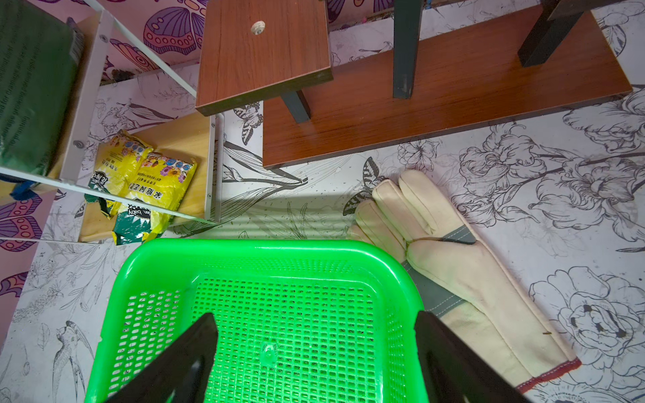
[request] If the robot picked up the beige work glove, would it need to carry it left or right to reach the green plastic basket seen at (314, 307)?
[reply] left
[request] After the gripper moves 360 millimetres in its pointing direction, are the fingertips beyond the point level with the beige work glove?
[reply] Yes.
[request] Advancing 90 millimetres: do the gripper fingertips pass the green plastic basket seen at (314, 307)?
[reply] No.
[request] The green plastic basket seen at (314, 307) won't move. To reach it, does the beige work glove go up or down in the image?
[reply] down
